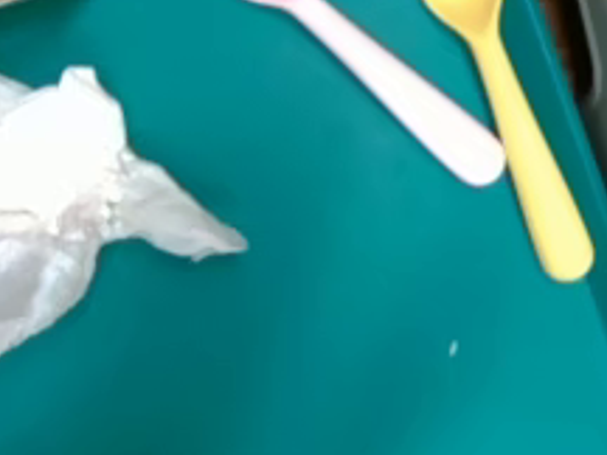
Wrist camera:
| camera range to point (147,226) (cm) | 33.4 |
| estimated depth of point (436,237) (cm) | 36.1 |
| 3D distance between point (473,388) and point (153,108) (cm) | 16.4 |
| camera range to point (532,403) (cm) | 36.5 |
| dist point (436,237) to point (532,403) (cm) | 7.9 |
